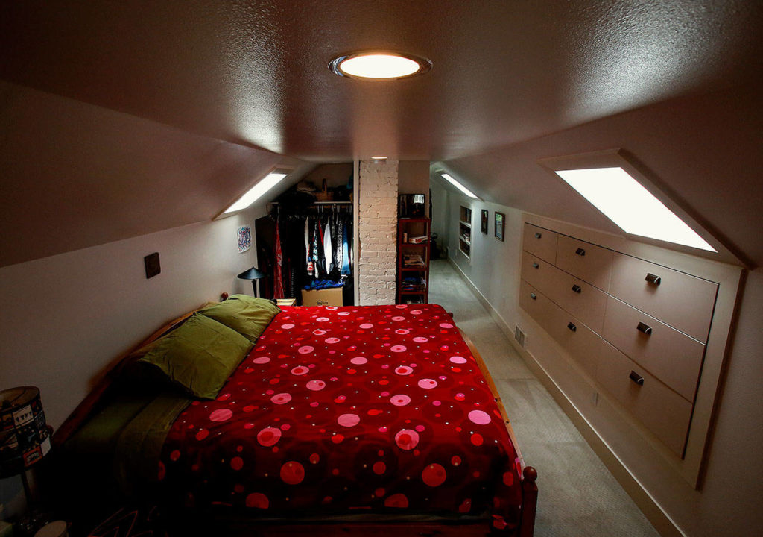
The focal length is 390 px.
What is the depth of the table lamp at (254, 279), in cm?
410.2
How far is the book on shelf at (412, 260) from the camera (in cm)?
502.9
